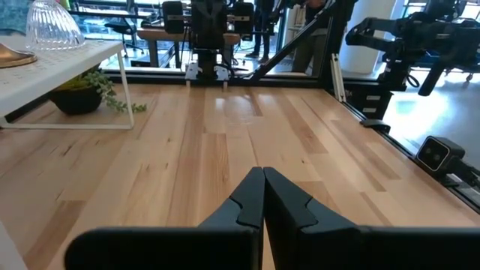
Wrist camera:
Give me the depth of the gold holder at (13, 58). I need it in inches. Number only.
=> 9.5
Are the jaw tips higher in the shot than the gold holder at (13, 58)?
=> no
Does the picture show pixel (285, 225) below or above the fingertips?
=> below
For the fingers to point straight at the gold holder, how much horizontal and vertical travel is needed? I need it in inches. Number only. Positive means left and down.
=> (+9.4, -1.9)
